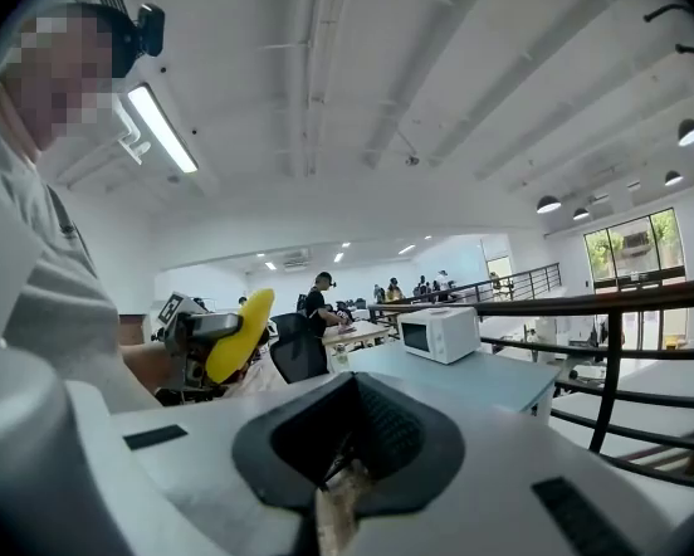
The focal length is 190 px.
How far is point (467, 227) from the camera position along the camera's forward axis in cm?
355.4

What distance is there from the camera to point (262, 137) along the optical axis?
2.084m

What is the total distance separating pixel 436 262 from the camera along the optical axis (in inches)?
236.47

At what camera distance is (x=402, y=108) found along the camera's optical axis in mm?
1932

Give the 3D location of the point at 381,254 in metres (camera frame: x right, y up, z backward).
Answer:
(1.044, 0.705, -5.648)

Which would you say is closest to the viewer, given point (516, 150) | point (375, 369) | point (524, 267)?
point (375, 369)

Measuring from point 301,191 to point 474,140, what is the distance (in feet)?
10.827

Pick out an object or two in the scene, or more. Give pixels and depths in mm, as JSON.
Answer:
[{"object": "microwave", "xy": [440, 335], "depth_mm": 850}]

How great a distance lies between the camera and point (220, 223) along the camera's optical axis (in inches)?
103.96

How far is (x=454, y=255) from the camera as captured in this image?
227.06 inches

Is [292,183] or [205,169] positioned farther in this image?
[292,183]

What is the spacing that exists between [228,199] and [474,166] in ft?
16.475

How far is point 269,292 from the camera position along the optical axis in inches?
10.23

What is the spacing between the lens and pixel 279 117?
183.9 centimetres

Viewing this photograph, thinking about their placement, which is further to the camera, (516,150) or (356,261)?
(356,261)

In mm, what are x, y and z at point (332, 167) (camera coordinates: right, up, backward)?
(-275, 1941, -3076)

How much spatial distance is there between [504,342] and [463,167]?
427.5 cm

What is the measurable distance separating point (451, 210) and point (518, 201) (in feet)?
10.230
